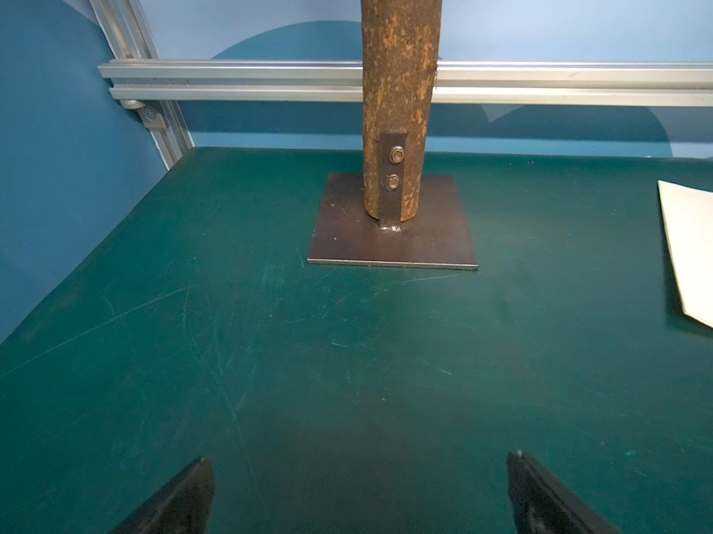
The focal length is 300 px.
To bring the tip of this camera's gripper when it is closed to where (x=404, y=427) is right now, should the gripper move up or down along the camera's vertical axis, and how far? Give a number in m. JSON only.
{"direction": "down", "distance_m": 0.028}

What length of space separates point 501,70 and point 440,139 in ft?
0.31

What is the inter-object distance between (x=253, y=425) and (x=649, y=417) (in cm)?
21.9

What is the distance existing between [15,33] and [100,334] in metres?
0.25

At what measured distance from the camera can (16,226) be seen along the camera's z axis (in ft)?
0.84

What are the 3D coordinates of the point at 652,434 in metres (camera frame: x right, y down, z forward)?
(0.157, 0.083, 0.150)

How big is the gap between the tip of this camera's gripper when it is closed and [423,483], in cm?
7.4

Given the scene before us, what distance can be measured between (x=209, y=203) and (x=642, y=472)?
14.87 inches

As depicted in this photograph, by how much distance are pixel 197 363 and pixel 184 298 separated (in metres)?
0.06

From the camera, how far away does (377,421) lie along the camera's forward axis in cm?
16.3

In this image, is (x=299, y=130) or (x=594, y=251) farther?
(x=299, y=130)

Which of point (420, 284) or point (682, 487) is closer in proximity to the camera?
point (682, 487)

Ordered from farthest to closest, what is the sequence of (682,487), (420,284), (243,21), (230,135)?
(230,135) > (243,21) > (420,284) > (682,487)

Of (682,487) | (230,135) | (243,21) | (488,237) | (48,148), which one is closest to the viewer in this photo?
(682,487)

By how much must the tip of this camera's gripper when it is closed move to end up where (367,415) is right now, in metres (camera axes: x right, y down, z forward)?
(0.004, 0.024, 0.072)

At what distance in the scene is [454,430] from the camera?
157 mm

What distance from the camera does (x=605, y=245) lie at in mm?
245

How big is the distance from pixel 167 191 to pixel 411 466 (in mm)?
349

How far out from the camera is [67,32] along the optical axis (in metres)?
0.30

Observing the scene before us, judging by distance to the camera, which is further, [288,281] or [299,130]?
[299,130]

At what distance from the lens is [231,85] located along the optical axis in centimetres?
33.8

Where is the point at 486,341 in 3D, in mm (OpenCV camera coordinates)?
(86, 46, 192)

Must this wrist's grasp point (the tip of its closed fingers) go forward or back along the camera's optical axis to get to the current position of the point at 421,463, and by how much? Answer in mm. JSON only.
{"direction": "forward", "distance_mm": 55}

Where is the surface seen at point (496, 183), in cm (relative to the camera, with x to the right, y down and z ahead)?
(14.7, -8.2, 31.4)

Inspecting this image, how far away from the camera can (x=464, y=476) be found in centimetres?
14.3

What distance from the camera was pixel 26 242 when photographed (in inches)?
10.30

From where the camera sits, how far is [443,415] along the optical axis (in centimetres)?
16.3
